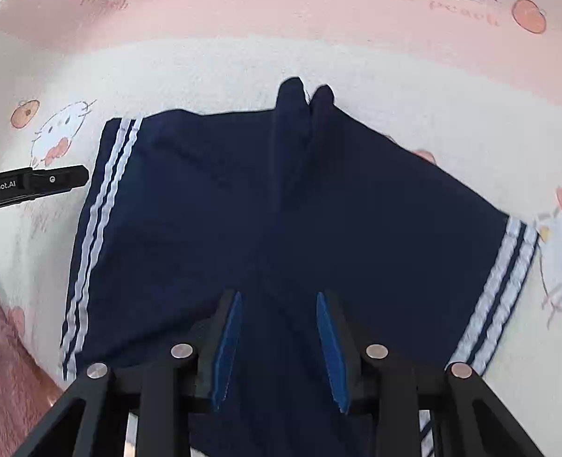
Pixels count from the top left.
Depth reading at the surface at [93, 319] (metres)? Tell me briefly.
Close to 0.202 m.
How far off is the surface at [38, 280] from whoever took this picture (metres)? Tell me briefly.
Looks like 0.235 m.
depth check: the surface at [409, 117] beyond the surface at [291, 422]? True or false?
True
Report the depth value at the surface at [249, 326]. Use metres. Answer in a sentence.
That's 0.176 m.
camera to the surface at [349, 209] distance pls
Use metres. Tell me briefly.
0.187 m.
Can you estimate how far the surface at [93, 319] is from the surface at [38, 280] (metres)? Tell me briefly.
Roughly 0.118 m.
